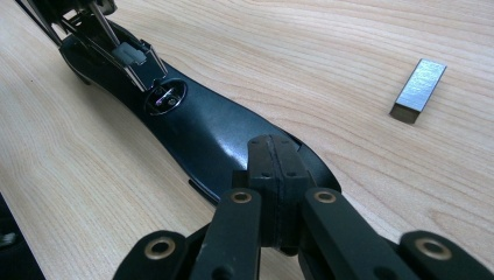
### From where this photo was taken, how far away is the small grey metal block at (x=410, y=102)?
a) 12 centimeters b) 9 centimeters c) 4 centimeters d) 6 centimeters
a

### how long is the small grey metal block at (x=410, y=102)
4 centimeters

